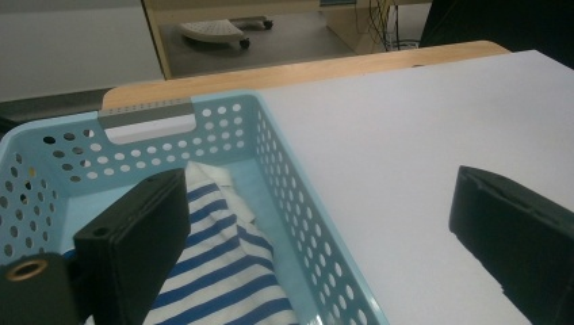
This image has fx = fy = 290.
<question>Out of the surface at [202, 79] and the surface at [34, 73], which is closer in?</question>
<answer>surface at [202, 79]</answer>
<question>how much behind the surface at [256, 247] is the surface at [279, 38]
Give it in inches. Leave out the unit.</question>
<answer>66.5</answer>
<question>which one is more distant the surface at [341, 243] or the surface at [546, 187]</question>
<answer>surface at [546, 187]</answer>
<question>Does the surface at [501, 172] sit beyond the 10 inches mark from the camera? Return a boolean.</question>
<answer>True</answer>
